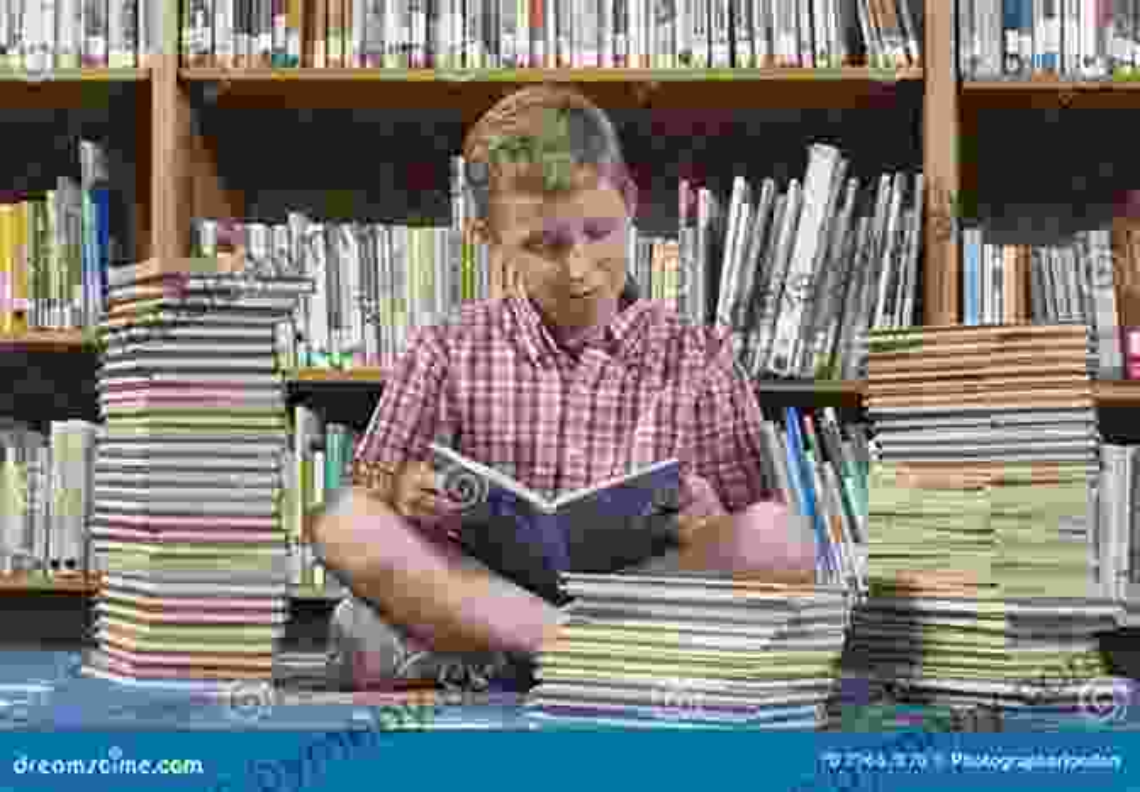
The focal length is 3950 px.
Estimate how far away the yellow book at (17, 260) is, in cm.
421.3
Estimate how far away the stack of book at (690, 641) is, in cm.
304.8
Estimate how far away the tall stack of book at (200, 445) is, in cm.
321.2
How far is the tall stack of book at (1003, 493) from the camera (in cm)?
319.6
